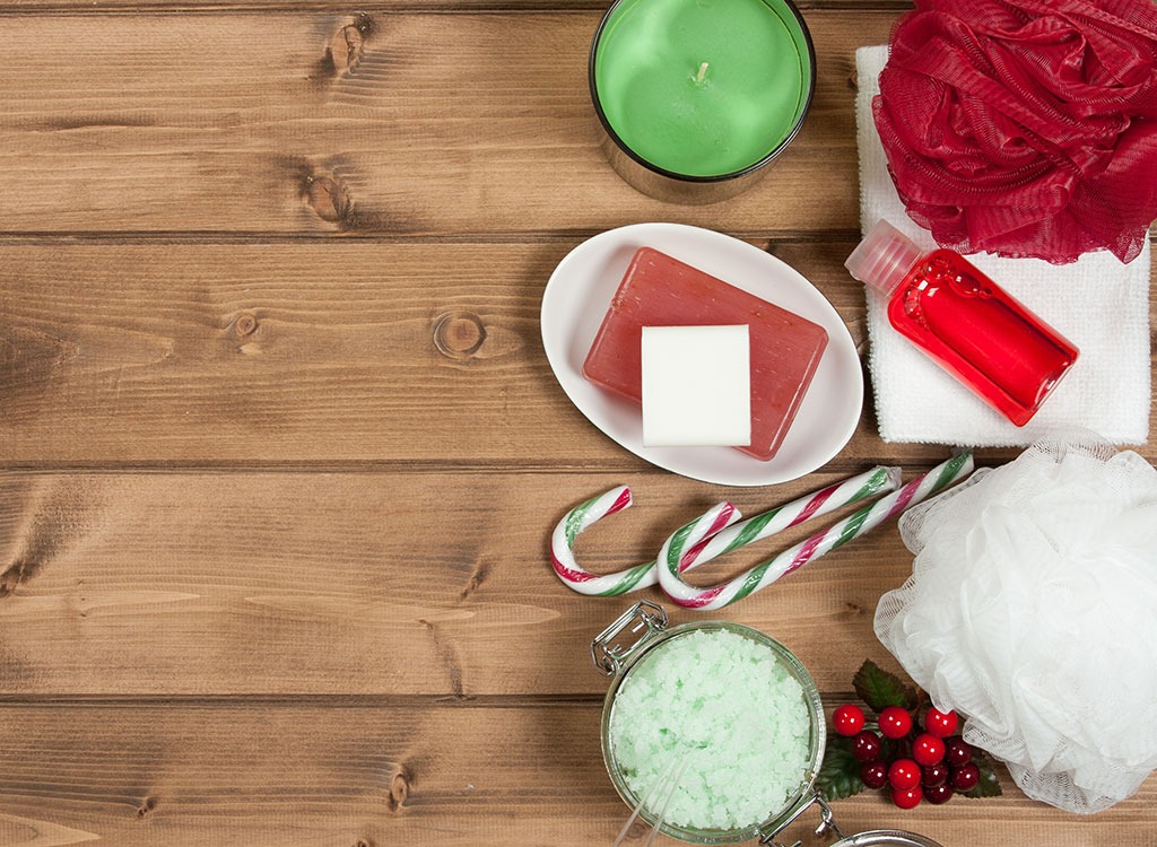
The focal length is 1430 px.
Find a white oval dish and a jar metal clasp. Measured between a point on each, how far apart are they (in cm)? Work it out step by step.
White oval dish: at (738, 270), depth ~ 58.2 cm
Jar metal clasp: at (632, 625), depth ~ 59.2 cm
Offset in the image plane ~ 15.2 cm
Depth offset = 59.2 - 58.2 = 1.0 cm
Total distance = sqrt(offset in the image plane**2 + depth offset**2) = sqrt(15.2**2 + 1.0**2) = 15.2 cm
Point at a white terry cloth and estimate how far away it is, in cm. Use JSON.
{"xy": [1041, 286], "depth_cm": 57.6}
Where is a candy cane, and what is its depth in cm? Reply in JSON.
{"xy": [707, 530], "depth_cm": 57.2}
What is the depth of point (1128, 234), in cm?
52.3
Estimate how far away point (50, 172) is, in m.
0.604
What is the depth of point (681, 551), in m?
0.572
